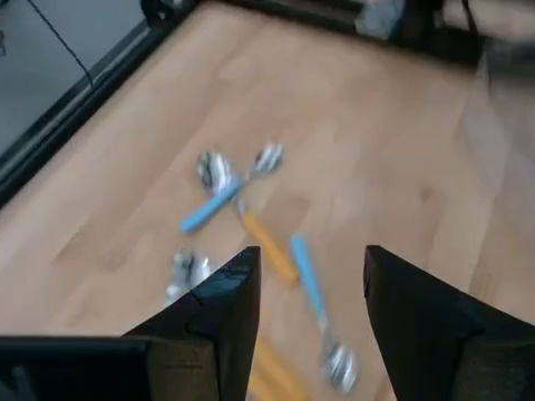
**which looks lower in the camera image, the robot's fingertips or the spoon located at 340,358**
the spoon located at 340,358

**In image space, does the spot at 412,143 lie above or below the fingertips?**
above

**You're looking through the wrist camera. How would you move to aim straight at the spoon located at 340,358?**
0.052 m to the right and 0.200 m down

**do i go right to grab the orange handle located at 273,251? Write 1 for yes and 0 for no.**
0

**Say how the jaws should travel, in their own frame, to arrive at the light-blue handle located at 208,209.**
0.088 m to the left, 0.096 m down and 0.298 m forward

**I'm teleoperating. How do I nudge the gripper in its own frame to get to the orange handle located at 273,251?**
0.013 m to the left, 0.129 m down and 0.257 m forward

